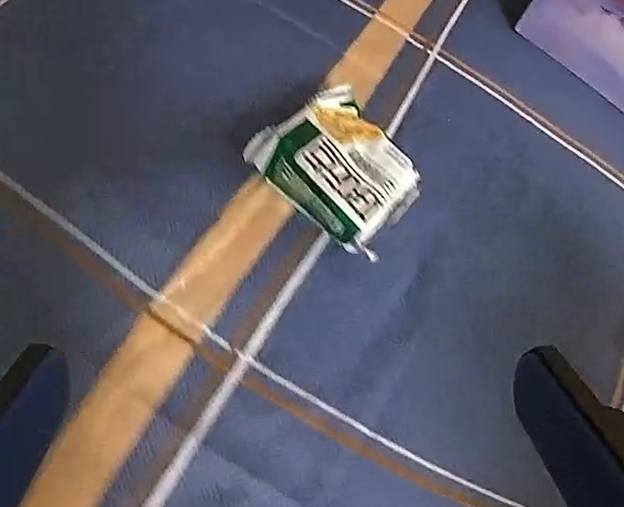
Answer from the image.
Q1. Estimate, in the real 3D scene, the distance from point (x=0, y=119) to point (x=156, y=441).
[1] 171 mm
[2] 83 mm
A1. 1

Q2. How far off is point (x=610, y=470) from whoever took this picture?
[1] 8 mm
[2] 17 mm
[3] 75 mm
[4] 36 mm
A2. 3

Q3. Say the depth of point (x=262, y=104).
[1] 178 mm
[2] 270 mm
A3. 2

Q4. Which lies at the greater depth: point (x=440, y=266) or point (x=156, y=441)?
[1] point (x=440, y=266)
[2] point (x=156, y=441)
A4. 1

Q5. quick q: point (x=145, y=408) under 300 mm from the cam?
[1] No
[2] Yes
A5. 2

